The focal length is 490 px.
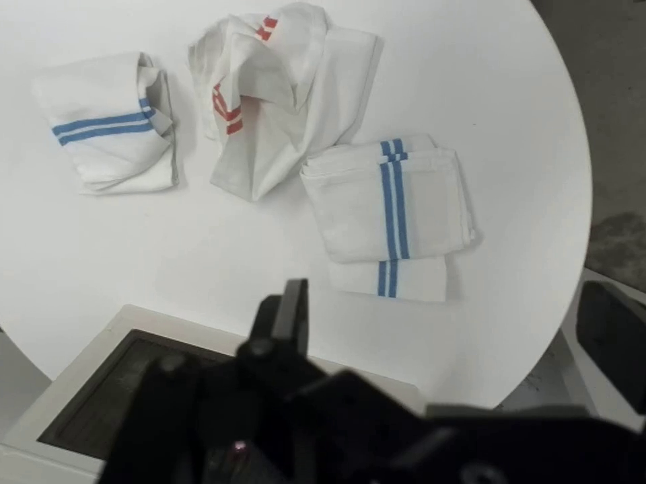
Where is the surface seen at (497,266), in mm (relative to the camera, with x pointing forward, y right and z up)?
(642, 231, -33)

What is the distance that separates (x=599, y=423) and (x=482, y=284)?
588mm

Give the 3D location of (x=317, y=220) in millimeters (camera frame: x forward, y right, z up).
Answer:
(609, -6, 26)

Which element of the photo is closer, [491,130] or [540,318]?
[491,130]

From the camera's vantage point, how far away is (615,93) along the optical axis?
1154 mm

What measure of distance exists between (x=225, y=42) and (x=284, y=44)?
0.199 feet

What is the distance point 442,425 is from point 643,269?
150.5 cm

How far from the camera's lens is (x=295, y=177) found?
2.055 ft

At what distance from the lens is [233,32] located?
0.489m

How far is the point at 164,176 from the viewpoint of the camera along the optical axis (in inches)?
25.37

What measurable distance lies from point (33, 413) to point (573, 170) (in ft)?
2.221

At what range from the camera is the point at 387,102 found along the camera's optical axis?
563 millimetres

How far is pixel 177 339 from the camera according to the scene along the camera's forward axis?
72.0 centimetres

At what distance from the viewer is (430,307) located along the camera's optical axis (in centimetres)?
68.7

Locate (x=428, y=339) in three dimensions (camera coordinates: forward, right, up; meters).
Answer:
(0.714, 0.154, -0.142)

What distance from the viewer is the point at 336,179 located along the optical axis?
57.8 cm

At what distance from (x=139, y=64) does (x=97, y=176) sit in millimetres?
155

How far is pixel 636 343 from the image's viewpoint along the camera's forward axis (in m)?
0.126

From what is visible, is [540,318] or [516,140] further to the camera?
[540,318]

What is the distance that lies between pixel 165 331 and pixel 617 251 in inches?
46.89

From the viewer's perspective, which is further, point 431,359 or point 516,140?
point 431,359
